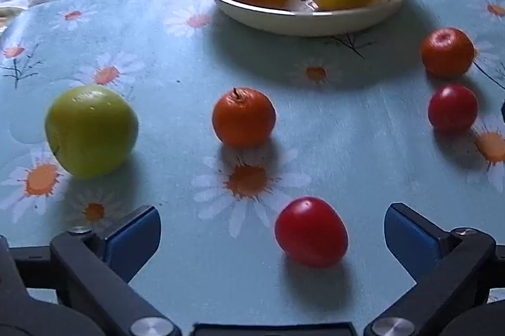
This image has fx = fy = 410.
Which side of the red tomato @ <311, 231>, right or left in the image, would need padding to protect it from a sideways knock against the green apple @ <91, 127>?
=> left
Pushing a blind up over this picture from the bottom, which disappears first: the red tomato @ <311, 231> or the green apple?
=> the red tomato
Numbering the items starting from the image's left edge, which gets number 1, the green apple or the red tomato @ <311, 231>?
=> the green apple
